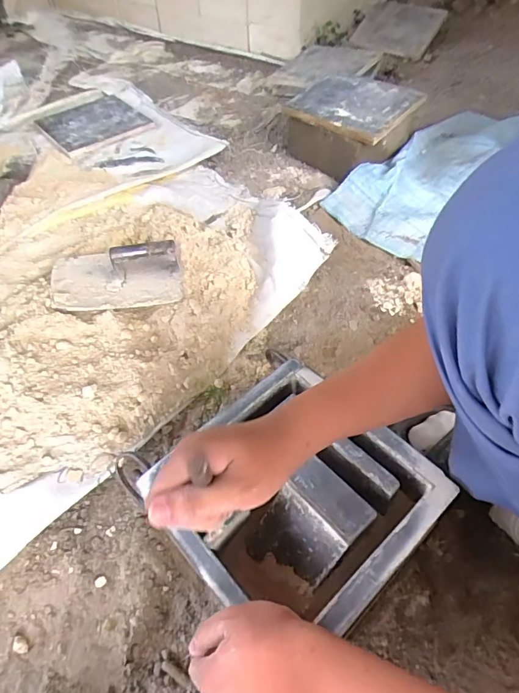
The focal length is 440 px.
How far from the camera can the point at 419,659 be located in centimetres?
45.6

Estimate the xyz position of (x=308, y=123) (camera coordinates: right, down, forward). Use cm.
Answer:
(10.7, -48.4, 96.0)

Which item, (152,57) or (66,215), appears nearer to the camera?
(66,215)

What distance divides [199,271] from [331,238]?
0.286 metres

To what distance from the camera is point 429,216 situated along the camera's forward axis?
3.004 ft

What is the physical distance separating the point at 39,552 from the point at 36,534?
0.071ft

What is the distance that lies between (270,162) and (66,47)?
83.2cm

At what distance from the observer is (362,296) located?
2.629 ft

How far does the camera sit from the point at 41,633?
0.500 metres

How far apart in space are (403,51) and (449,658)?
5.544 ft

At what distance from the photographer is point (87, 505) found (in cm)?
57.2

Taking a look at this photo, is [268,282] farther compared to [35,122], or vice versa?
[35,122]

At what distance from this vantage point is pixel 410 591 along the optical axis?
1.633 feet

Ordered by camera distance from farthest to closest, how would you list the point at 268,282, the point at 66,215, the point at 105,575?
1. the point at 66,215
2. the point at 268,282
3. the point at 105,575

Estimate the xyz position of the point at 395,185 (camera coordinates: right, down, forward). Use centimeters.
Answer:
(29.5, -34.8, 95.4)

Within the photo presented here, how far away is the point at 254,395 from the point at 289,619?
242mm

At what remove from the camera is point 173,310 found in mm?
736

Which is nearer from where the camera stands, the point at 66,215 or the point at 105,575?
the point at 105,575

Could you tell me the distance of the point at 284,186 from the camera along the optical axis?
39.25 inches

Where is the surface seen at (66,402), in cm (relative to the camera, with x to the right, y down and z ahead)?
(-27.8, 8.0, 63.5)

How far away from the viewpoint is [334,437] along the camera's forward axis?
366 mm

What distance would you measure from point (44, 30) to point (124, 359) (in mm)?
1355

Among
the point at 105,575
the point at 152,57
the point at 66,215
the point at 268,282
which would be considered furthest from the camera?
the point at 152,57
